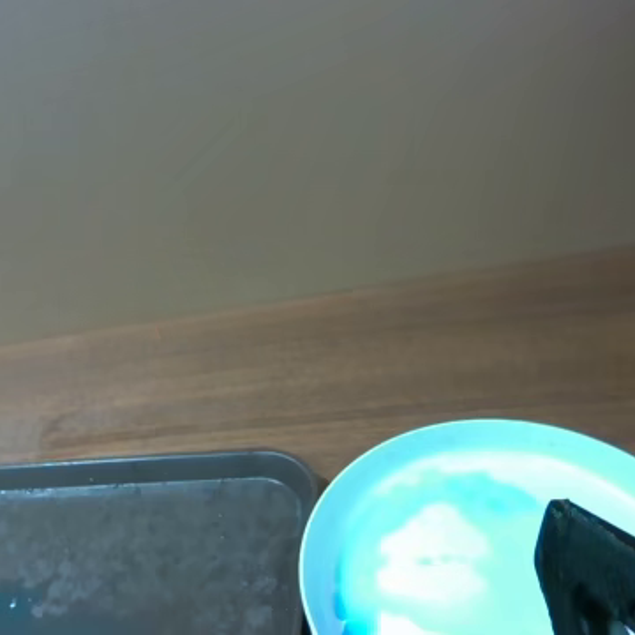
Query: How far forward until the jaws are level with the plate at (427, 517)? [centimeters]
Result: 16.4 centimeters
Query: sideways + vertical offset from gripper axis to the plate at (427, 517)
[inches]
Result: Right 3.5 inches, then down 6.2 inches
